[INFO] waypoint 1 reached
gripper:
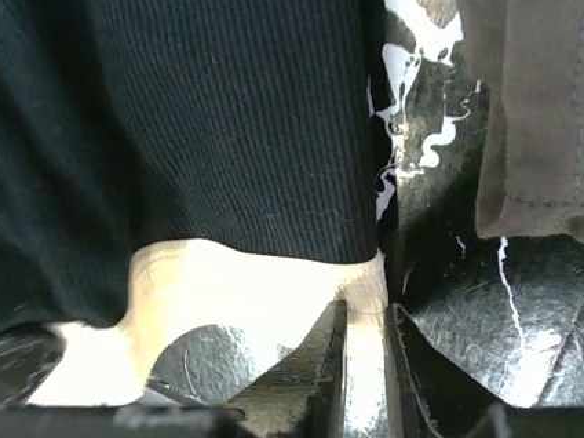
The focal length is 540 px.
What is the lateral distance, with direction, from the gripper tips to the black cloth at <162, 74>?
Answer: left 46 mm
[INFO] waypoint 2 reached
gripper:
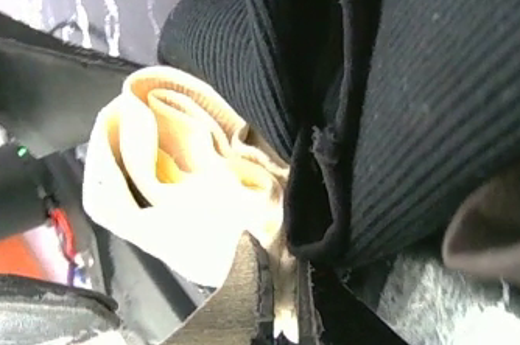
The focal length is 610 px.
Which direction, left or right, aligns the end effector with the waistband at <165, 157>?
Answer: left
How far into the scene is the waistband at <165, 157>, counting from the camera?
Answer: 141 mm
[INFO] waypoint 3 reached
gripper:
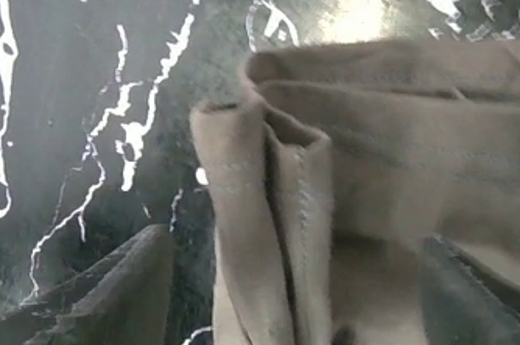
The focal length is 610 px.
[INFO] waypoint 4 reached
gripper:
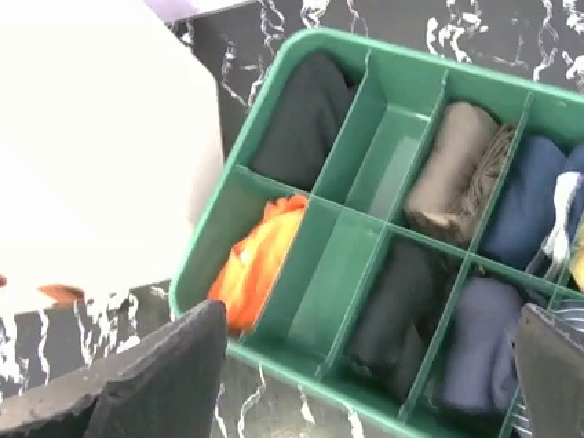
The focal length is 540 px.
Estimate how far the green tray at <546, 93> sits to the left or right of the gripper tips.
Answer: right 114 mm
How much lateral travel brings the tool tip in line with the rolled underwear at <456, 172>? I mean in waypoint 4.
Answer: right 61 mm
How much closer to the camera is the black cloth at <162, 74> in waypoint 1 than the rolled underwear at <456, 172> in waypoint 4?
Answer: 250 mm
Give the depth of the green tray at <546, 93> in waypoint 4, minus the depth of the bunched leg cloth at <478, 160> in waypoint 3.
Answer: 192 mm
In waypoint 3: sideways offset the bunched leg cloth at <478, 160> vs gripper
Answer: right 47 mm
